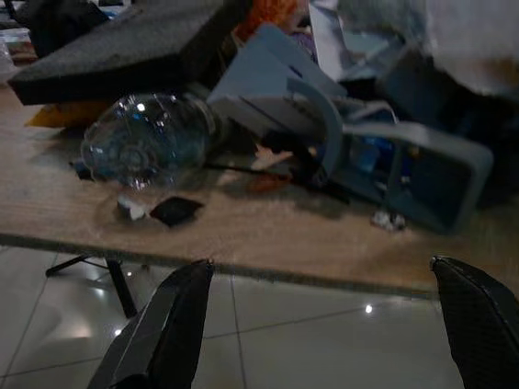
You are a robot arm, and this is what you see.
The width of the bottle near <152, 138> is 5cm.
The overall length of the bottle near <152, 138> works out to 9cm.
